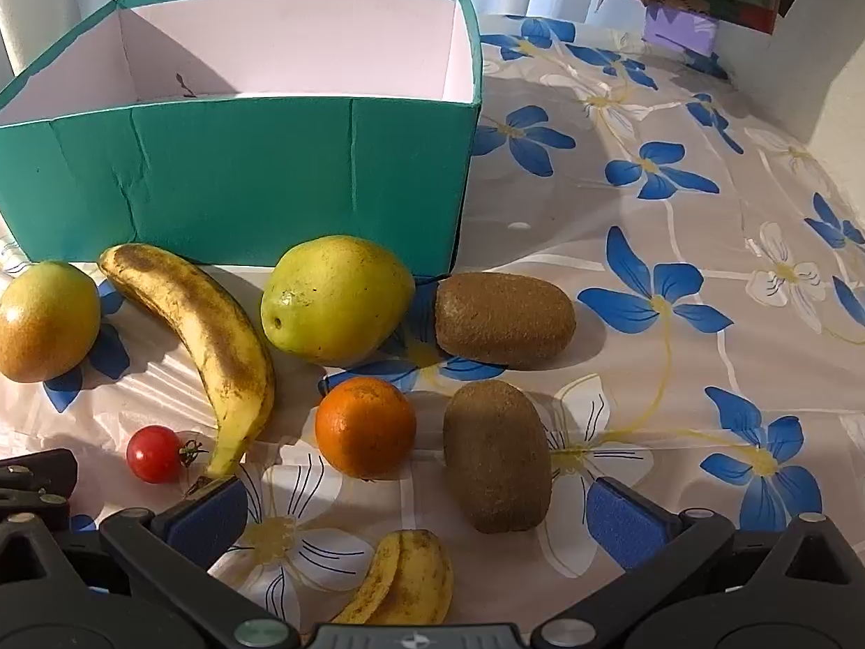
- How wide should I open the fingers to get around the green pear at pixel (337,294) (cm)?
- 5.8 cm.
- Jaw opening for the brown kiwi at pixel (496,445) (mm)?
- 43 mm.
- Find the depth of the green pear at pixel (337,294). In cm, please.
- 20.8 cm.
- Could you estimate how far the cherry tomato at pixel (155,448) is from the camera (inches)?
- 7.9 in.
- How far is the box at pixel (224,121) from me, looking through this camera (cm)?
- 19.9 cm.
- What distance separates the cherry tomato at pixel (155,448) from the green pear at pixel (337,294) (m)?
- 0.103 m.
